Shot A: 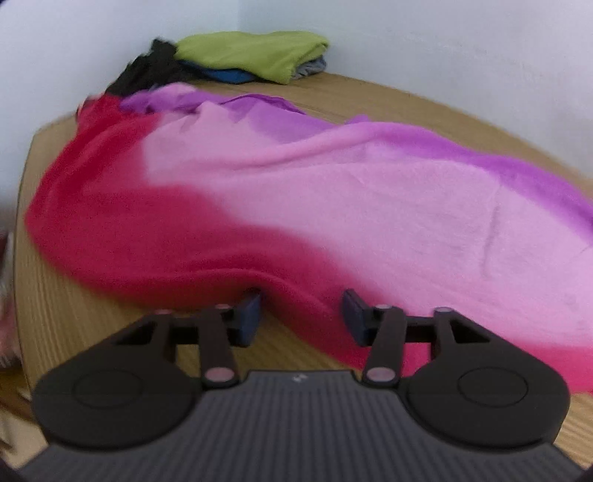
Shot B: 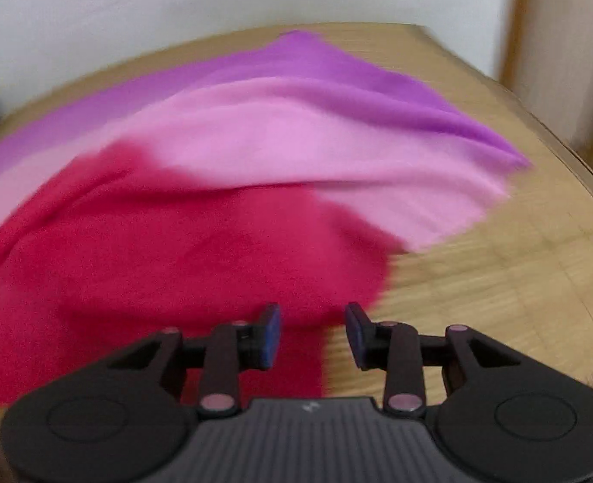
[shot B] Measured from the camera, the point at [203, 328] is 6.3in away.
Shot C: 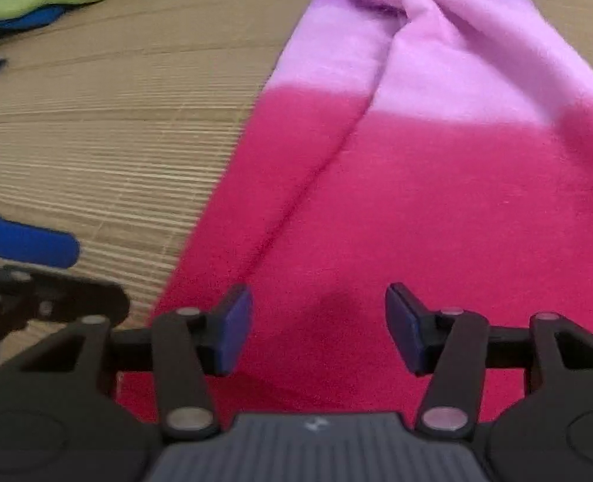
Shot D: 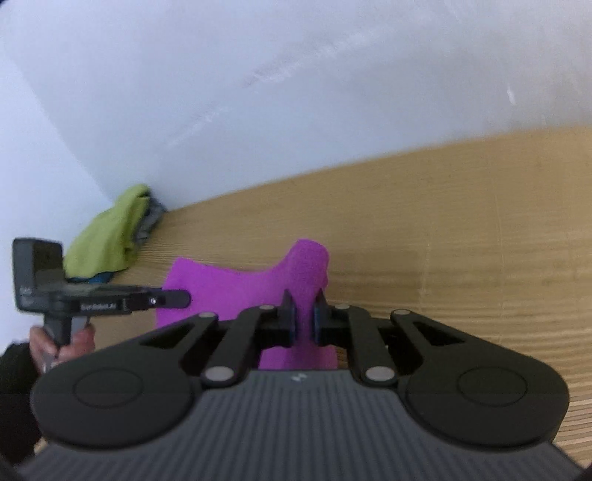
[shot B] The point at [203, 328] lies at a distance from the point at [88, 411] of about 4.5in.
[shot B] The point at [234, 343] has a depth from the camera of 3.6in.
